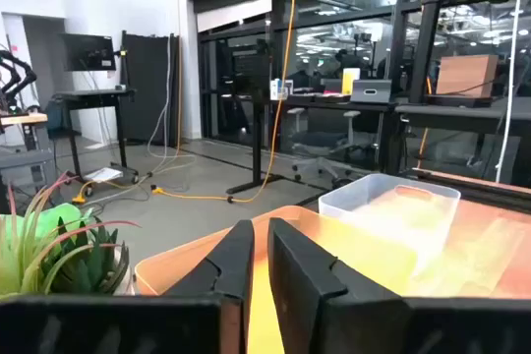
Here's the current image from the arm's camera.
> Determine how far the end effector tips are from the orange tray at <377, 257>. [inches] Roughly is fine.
roughly 12 in
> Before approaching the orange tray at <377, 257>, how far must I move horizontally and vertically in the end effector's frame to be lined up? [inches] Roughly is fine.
right 6 in, down 6 in
